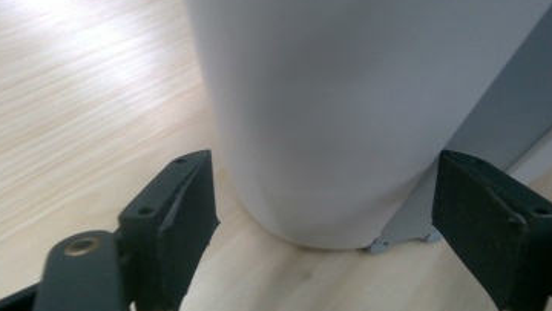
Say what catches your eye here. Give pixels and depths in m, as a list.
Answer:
- bin (327, 88): 0.088 m

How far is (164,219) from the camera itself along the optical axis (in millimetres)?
72

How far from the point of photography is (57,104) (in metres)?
0.22

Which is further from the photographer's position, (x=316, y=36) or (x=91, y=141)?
(x=91, y=141)

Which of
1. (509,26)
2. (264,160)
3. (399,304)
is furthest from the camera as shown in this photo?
(399,304)

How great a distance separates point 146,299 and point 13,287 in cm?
12.5

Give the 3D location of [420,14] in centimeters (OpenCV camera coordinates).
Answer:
(3.2, -3.1, 7.0)

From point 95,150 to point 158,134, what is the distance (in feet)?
0.12

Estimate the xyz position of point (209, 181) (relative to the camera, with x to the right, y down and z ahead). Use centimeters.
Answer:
(-1.9, 0.8, 9.9)

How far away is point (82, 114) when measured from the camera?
0.22m

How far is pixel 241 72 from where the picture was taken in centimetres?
9.6

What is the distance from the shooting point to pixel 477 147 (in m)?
0.09

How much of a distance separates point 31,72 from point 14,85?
14 mm

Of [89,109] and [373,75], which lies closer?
[373,75]

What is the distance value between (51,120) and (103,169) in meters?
0.06

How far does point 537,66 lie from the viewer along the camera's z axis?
0.278 ft

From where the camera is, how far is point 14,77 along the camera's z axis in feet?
0.77

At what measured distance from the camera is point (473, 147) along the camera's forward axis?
0.09 metres
